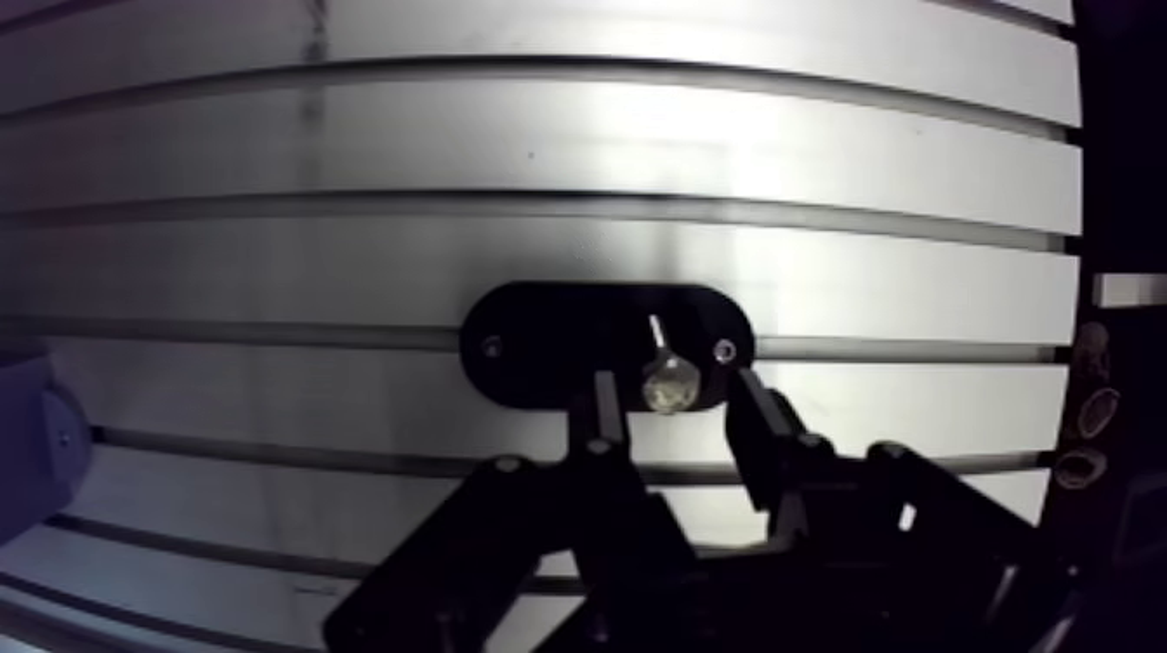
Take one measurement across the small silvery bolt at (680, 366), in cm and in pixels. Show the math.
True span ≈ 1.4 cm
Edges: (650, 363), (697, 368)
Span in the image = √((697 - 650)² + (368 - 363)²) = 47 px
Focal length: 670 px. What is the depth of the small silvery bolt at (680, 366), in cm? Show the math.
Depth = focal length · true span / span in the image = 670 · 1.4 / 47 = 20.0 cm
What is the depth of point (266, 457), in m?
0.26
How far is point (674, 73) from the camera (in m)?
0.23
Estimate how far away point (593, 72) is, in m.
0.23
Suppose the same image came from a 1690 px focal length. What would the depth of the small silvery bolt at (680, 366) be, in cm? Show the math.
Depth = focal length · true span / span in the image = 1690 · 1.4 / 47 = 50.3 cm
